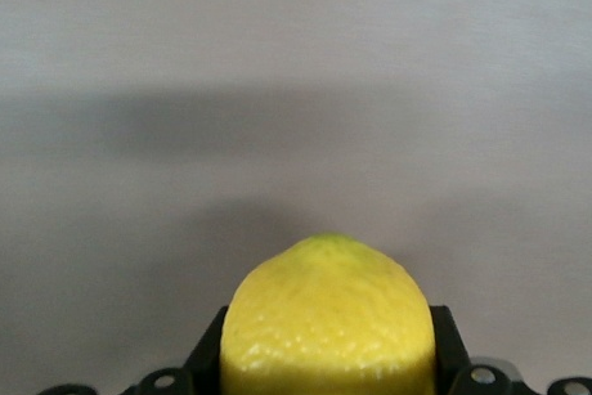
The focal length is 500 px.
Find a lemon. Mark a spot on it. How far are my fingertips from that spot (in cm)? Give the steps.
Where the fingertips would meet: at (335, 324), depth ≈ 16.4 cm
Lemon: at (327, 348), depth ≈ 11.9 cm
Forward = object depth − fingertip depth = 11.9 − 16.4 = -4.5 cm
Right of the fingertips ≈ 0.1 cm
Down from the fingertips ≈ -1.1 cm
Distance = √(forward² + right² + down²) = √((-4.5)² + 0.1² + (-1.1)²) = 4.6 cm
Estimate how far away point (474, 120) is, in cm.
21.9
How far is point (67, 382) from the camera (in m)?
0.235
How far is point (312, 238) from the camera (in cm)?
15.0
